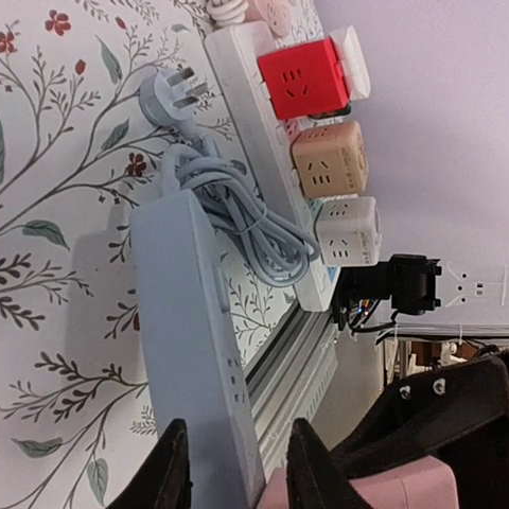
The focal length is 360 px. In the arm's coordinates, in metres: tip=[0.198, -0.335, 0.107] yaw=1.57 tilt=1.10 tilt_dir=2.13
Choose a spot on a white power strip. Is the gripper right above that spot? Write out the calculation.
White power strip: pixel (235, 47)
Where the gripper would land: (154, 411)
Error right in the image ≈ 0.123 m
Error up in the image ≈ 0.219 m
Image right, in the arm's axes = (cos(yaw), sin(yaw)) = (cos(1.57), sin(1.57)) = (0.001, 1.000)
Image up, in the arm's axes = (-sin(yaw), cos(yaw)) = (-1.000, 0.001)
Move = error right · image right + error up · image up = 0.123 · (0.001, 1.000) + 0.219 · (-1.000, 0.001) = (-0.219, 0.123) m
Goal = tip + move = (0.198, -0.335) + (-0.219, 0.123) = (-0.021, -0.212) m
Length of the move = √((-0.219)² + 0.123²) = 0.251 m
Lined up (within 0.02 m)? 0.251 ≥ 0.02, so no
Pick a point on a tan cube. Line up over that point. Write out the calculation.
Tan cube: pixel (330, 156)
Where the gripper would land: (154, 411)
Error right in the image ≈ 0.211 m
Error up in the image ≈ 0.146 m
Image right, in the arm's axes = (cos(yaw), sin(yaw)) = (cos(1.57), sin(1.57)) = (0.001, 1.000)
Image up, in the arm's axes = (-sin(yaw), cos(yaw)) = (-1.000, 0.001)
Move = error right · image right + error up · image up = 0.211 · (0.001, 1.000) + 0.146 · (-1.000, 0.001) = (-0.146, 0.211) m
Goal = tip + move = (0.198, -0.335) + (-0.146, 0.211) = (0.052, -0.124) m
Length of the move = √((-0.146)² + 0.211²) = 0.257 m
Lined up to begin with (within 0.02 m)? 0.257 ≥ 0.02, so no
